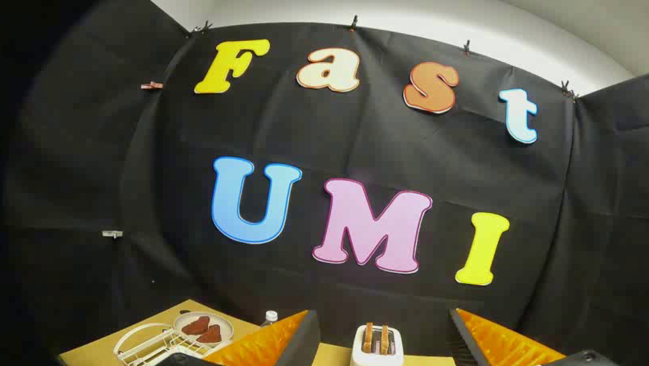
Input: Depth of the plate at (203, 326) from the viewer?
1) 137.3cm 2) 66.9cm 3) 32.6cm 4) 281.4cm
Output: 2)
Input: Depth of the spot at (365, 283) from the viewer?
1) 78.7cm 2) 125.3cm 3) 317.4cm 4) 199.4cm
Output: 1)
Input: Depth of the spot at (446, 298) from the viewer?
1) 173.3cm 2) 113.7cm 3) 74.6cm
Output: 3)
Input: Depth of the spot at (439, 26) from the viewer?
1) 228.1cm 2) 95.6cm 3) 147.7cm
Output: 2)
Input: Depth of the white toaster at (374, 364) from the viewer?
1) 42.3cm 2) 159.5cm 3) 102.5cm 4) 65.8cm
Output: 1)
